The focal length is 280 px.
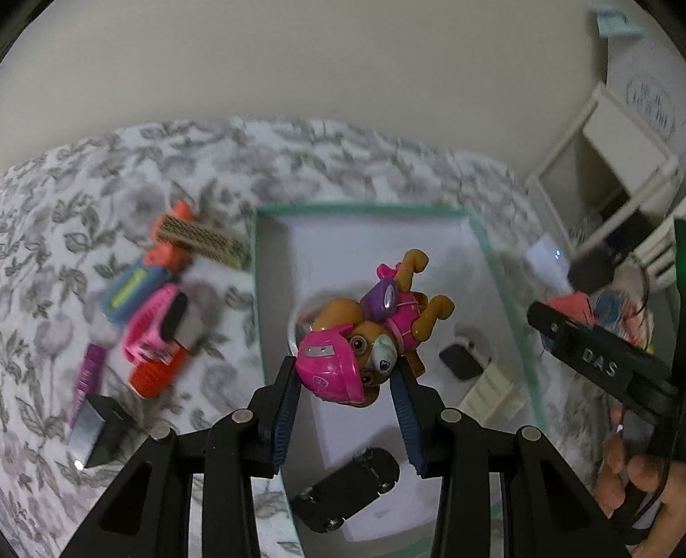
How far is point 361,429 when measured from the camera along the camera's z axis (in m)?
0.182

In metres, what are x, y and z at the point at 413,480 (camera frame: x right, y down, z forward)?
(0.054, 0.154, 0.167)

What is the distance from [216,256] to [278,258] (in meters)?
0.054

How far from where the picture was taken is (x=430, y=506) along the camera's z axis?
15.7 centimetres

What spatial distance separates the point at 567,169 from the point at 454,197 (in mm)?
397

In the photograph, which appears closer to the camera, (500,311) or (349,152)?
(500,311)

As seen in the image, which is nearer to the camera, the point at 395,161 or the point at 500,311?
the point at 500,311

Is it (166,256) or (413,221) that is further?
(413,221)

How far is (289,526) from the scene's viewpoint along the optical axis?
0.447 ft

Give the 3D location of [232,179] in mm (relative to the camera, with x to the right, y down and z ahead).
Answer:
(-116, -106, 265)

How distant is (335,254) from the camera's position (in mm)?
248

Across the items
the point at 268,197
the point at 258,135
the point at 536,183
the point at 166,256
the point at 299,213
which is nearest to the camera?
the point at 166,256

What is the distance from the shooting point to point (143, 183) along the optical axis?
23.7 centimetres

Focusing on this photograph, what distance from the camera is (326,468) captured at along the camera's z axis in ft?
0.536

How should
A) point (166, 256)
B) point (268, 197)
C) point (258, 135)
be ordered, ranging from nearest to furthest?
point (166, 256), point (268, 197), point (258, 135)

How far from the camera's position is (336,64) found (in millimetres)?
297

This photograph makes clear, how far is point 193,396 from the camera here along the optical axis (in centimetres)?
17.0

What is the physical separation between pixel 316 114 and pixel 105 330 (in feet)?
1.253

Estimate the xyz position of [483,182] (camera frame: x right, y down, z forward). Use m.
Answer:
(0.219, -0.153, 0.377)

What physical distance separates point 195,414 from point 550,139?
2.199 feet

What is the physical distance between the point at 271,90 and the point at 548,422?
1.788 ft

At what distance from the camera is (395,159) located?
1.131 ft

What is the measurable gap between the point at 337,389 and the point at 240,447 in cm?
4.2
